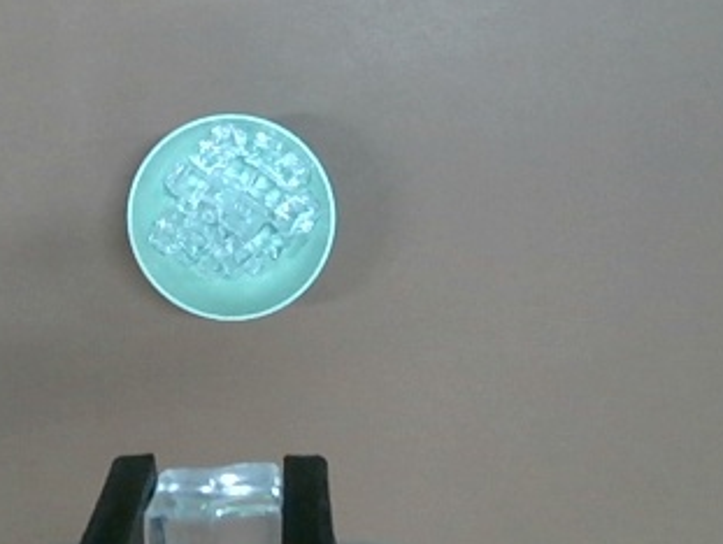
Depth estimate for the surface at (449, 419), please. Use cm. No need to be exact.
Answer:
67 centimeters
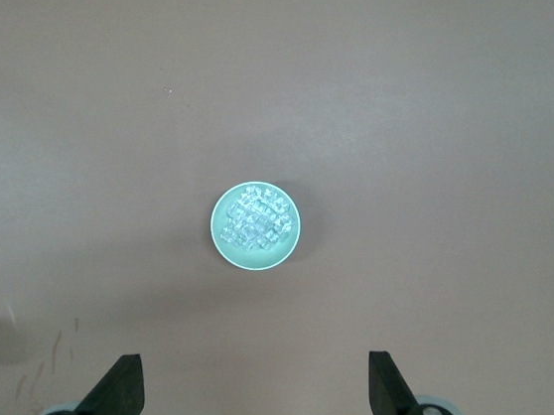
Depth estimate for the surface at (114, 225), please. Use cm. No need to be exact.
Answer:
63 centimeters
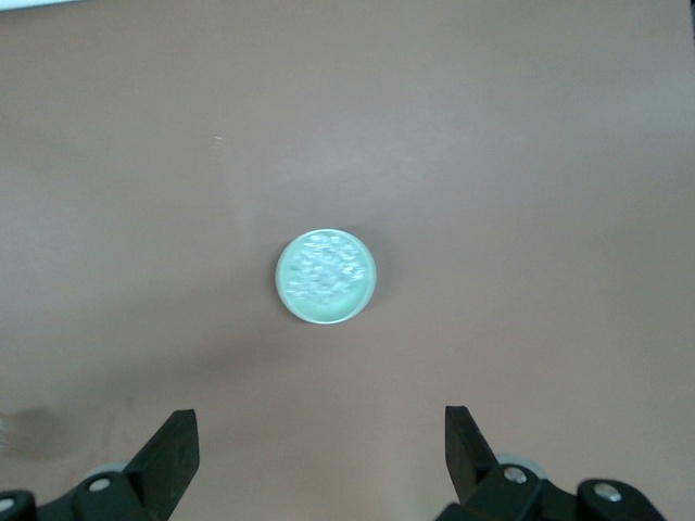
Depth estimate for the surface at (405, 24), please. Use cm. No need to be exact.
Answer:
61 centimeters
